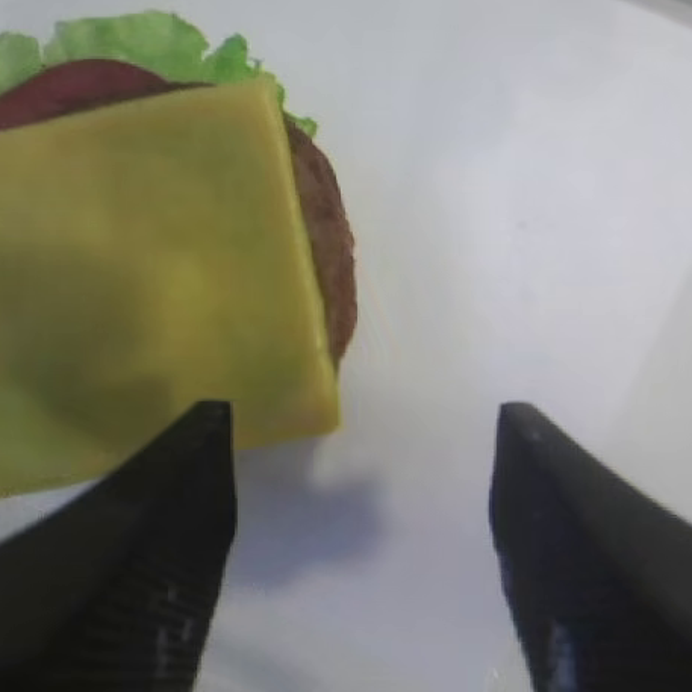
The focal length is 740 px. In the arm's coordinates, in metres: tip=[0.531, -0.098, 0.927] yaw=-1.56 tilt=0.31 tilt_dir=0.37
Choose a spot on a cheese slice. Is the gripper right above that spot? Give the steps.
Cheese slice: pixel (108, 261)
Going straight down, the gripper lands at: (398, 390)
Offset right in the image ≈ -0.065 m
Offset up in the image ≈ 0.038 m
Image right, in the arm's axes = (cos(yaw), sin(yaw)) = (cos(-1.56), sin(-1.56)) = (0.011, -1.000)
Image up, in the arm's axes = (-sin(yaw), cos(yaw)) = (1.000, 0.011)
Move = offset right * image right + offset up * image up = -0.065 * (0.011, -1.000) + 0.038 * (1.000, 0.011) = (0.037, 0.065) m
Target = tip + move = (0.531, -0.098) + (0.037, 0.065) = (0.568, -0.033) m
Length of the move = sqrt(0.037^2 + 0.065^2) = 0.075 m
Lined up (within 0.02 m)? 0.075 >= 0.02, so no
